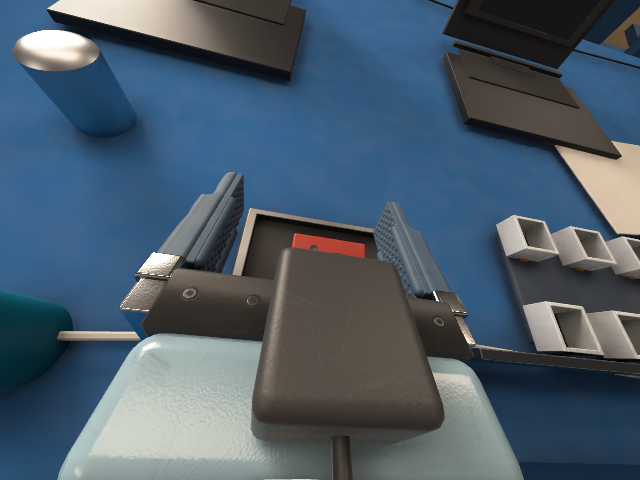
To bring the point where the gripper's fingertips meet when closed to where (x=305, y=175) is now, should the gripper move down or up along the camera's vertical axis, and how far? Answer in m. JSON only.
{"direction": "up", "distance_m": 0.056}

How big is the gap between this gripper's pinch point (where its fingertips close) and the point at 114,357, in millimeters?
185

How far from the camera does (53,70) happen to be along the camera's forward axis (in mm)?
189

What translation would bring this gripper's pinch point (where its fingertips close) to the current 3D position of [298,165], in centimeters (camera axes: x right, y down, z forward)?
(-2.3, -7.0, 12.7)

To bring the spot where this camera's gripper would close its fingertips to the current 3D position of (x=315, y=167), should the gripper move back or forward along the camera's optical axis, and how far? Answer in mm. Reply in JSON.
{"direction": "forward", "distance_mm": 131}

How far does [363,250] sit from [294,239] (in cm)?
5.9

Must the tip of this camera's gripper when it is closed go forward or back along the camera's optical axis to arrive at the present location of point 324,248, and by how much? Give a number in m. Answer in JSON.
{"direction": "forward", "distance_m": 0.028}

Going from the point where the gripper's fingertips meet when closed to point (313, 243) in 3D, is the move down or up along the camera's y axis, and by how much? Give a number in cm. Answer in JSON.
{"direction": "down", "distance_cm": 2.7}

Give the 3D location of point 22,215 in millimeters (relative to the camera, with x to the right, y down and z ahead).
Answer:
(-260, -21, 197)

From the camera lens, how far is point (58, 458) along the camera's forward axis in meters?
0.140

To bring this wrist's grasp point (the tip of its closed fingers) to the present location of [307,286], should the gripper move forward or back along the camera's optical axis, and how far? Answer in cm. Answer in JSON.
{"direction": "back", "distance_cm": 10.8}

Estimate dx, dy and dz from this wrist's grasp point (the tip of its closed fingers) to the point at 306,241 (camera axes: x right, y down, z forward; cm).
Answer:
(-0.7, 2.5, 2.8)

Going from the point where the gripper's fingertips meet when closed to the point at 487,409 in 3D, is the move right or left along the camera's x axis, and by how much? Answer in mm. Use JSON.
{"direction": "right", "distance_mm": 47}

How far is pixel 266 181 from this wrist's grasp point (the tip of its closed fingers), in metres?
0.129

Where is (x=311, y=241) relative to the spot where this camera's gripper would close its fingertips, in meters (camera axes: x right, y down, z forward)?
(-0.003, 0.025, 0.029)

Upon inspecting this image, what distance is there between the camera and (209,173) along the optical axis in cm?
25.3

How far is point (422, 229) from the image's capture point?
0.905 feet

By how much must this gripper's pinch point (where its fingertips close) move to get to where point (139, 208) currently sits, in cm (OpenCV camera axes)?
(-17.2, -0.7, 6.3)
